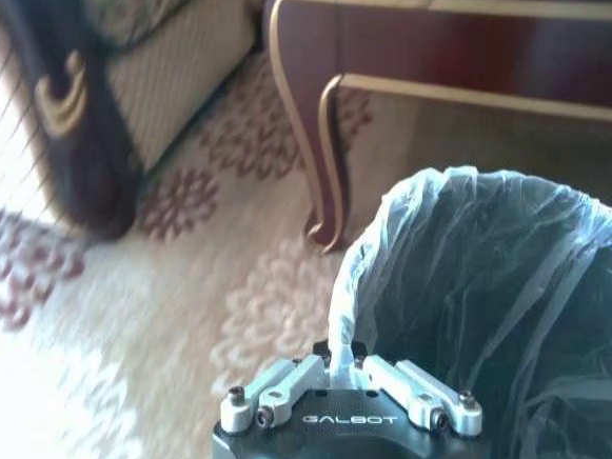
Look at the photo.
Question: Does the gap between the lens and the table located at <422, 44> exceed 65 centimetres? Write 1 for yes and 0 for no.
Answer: 0

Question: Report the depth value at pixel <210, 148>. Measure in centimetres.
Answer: 102.0 centimetres.

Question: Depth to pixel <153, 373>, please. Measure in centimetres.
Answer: 63.3 centimetres.

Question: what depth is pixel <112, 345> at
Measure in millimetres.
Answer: 675 millimetres.

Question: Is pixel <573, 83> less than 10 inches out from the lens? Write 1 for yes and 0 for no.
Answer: 0

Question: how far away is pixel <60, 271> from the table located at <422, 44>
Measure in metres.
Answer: 0.836 metres.

